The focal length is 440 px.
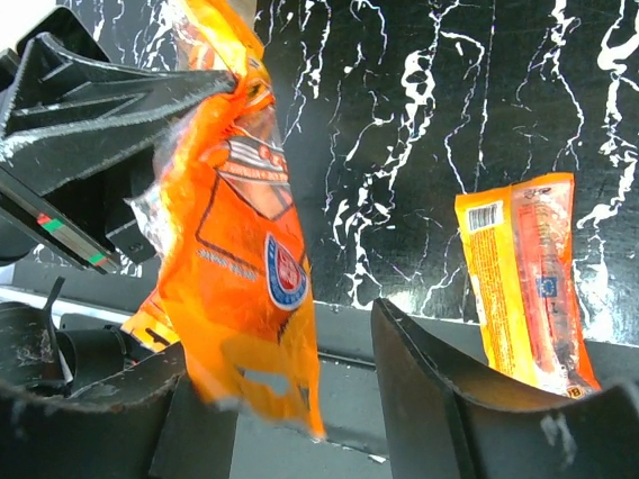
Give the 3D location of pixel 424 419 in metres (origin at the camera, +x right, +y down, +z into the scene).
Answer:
(0.020, 0.034, 0.082)

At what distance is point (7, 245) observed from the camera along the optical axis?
191 mm

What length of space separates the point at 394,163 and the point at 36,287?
490 mm

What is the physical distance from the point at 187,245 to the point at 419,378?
5.9cm

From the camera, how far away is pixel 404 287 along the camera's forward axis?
324mm

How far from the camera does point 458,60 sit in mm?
329

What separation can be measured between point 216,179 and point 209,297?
0.127 feet

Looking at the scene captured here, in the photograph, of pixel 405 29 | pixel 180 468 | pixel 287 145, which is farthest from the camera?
pixel 287 145

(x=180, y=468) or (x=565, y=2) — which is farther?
(x=565, y=2)

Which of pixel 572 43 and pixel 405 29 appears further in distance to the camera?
pixel 405 29

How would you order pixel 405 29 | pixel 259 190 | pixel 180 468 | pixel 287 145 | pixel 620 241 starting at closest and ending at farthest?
pixel 180 468 < pixel 259 190 < pixel 620 241 < pixel 405 29 < pixel 287 145

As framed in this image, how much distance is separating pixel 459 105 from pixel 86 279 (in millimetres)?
443

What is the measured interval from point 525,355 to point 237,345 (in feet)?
0.673

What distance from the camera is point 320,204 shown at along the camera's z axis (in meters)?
0.368

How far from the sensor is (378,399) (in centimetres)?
31.9

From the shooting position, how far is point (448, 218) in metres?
0.316

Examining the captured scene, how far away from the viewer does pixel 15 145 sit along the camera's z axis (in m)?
0.142

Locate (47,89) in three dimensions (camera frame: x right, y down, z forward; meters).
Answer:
(-0.116, -0.064, 0.186)

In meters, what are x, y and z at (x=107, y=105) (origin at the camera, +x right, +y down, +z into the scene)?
(-0.079, -0.050, 0.164)

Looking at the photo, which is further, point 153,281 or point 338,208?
point 153,281

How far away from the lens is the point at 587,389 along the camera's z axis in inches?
9.56

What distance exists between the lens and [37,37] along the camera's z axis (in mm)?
198

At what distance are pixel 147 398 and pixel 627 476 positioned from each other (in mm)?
61
